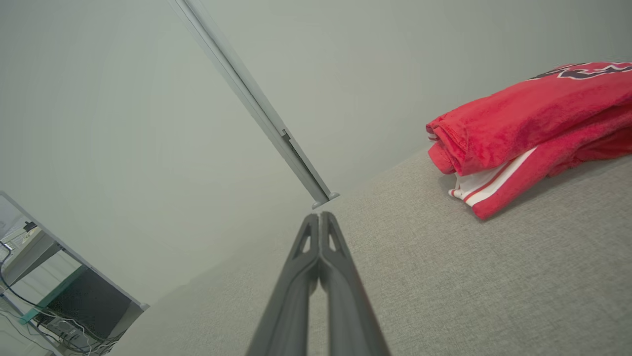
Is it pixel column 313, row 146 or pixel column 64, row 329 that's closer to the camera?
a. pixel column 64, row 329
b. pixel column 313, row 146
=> b
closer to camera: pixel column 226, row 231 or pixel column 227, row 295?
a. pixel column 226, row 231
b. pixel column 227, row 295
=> b
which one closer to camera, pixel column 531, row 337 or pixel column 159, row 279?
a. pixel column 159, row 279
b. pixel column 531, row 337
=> b
